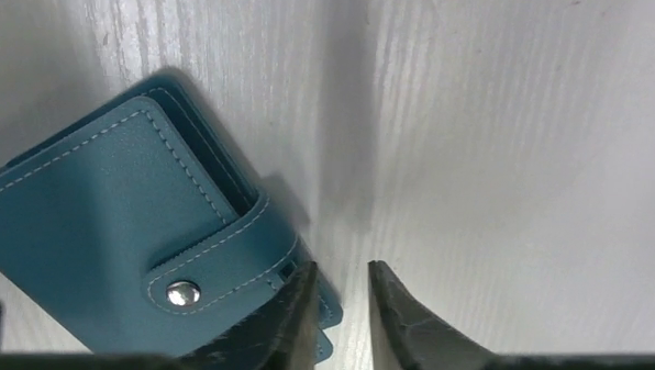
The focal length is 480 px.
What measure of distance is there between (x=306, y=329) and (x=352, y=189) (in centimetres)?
4.9

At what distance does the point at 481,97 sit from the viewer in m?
0.141

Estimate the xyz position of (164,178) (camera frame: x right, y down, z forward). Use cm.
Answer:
(-4.4, -0.2, 13.0)

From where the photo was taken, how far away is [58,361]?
34 mm

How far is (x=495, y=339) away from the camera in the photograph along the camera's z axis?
0.188 metres

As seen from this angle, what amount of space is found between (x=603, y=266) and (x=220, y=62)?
154 millimetres

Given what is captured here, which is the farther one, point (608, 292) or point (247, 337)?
point (608, 292)

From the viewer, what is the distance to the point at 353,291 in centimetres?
17.3

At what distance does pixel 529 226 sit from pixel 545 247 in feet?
0.040

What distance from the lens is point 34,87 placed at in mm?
135

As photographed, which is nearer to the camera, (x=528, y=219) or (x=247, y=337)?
(x=247, y=337)

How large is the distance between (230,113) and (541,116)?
94 mm

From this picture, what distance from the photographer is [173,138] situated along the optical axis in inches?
4.98

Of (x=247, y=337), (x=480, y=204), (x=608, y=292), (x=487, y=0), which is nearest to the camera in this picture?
(x=247, y=337)

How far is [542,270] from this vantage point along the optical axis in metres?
0.173

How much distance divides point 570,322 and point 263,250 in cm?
13.2

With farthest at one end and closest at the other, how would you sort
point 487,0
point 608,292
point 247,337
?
1. point 608,292
2. point 487,0
3. point 247,337

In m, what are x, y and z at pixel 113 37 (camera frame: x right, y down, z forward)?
(-0.056, -0.039, 0.130)

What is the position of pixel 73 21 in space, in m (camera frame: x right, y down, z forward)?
(-0.065, -0.042, 0.128)

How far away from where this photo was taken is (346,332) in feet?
0.598

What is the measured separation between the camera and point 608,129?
14.8 cm

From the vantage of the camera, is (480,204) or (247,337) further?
(480,204)
